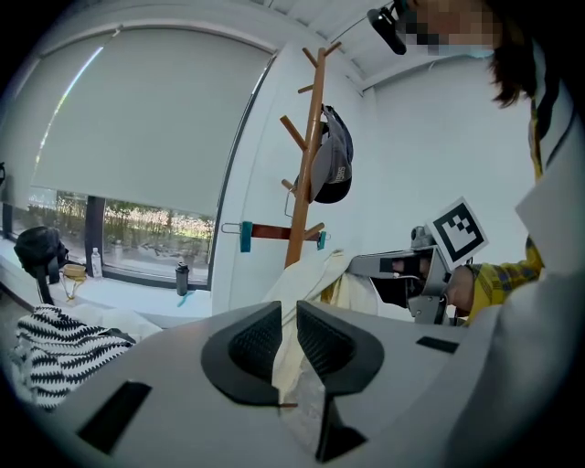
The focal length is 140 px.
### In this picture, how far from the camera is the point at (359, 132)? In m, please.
1.056

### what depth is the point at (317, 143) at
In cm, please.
29.3

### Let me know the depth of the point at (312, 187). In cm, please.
29.4

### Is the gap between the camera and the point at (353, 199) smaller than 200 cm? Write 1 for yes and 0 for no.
1

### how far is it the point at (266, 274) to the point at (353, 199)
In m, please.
0.880

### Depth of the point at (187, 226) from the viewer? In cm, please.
80.6

